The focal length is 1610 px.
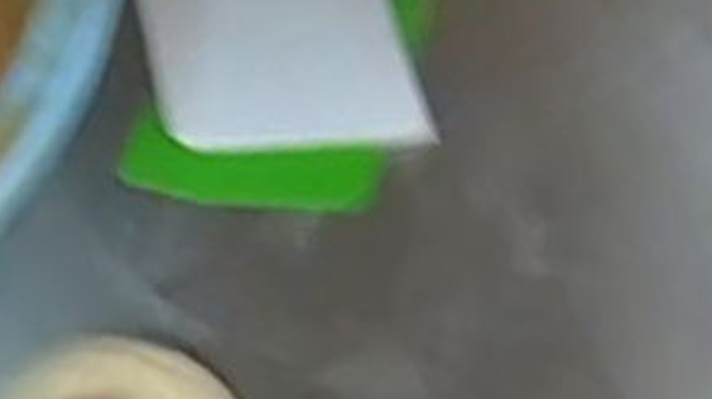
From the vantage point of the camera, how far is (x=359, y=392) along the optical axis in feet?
1.840

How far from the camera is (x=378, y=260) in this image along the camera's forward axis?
59.2cm

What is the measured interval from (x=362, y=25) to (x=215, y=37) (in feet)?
0.193

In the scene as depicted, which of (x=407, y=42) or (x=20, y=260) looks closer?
(x=20, y=260)

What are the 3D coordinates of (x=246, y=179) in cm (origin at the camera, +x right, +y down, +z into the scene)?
(-4.1, -0.8, 60.7)

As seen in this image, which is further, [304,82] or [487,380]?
[304,82]

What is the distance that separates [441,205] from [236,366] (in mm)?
101

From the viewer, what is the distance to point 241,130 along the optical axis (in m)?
0.617

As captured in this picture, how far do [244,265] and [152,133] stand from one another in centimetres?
6.6

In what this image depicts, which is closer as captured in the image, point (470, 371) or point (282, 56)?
point (470, 371)

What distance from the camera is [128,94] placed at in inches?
24.27

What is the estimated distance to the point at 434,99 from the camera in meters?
0.631

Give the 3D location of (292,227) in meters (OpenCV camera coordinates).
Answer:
(-0.024, 0.010, 0.600)

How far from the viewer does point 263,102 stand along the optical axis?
62.3cm

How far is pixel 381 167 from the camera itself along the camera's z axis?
0.613 m

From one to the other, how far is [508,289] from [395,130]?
0.081 meters

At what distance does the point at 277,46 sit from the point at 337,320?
122mm

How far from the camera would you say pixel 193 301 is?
1.894ft

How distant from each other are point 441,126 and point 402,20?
0.054 meters

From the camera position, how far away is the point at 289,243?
1.950 feet

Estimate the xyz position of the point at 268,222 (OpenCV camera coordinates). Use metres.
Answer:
(-0.033, 0.009, 0.601)
